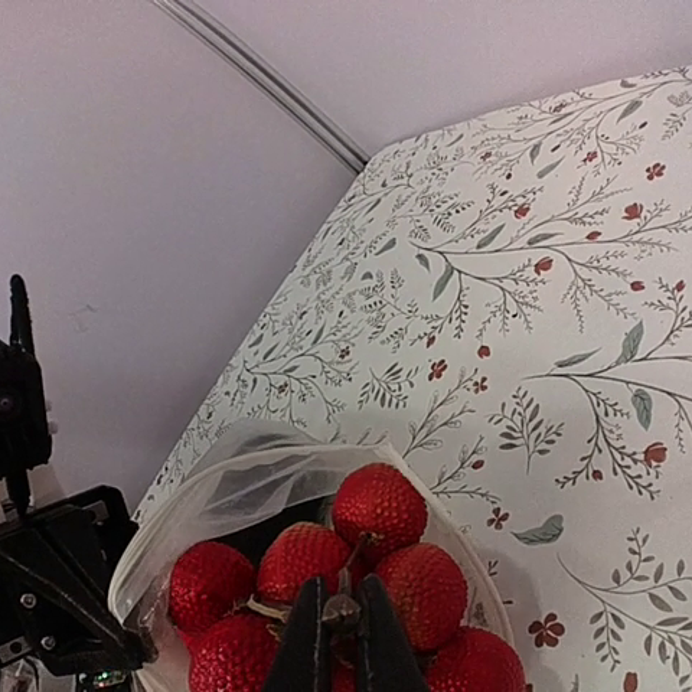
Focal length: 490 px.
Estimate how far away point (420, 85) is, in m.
0.554
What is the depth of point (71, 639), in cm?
15.6
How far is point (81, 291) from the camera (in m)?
0.616
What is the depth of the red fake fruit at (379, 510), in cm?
16.5
